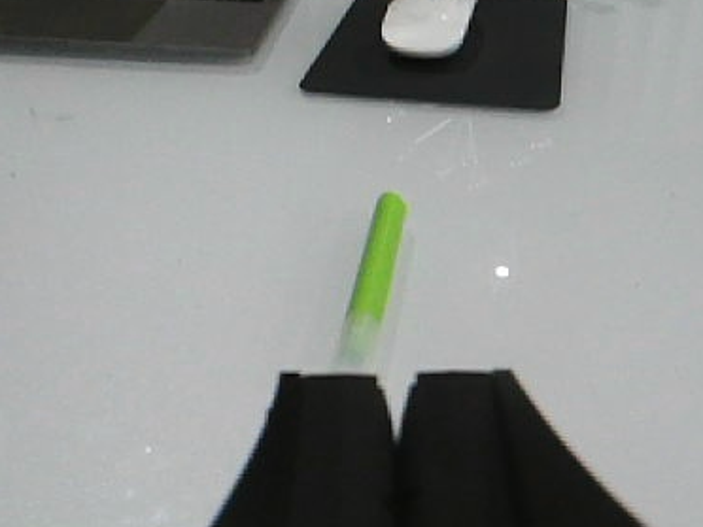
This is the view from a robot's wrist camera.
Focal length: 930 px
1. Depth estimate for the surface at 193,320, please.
39.8 centimetres.
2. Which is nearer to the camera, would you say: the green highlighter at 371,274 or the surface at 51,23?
The green highlighter at 371,274.
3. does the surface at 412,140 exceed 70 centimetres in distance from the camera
No.
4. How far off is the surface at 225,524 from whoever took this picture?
8.9 centimetres.
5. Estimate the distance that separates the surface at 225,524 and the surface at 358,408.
2.4 centimetres.
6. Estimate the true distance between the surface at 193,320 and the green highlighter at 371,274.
7.7 centimetres.
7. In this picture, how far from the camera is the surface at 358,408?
10.8 centimetres.
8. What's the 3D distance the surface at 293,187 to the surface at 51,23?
28.0 centimetres.
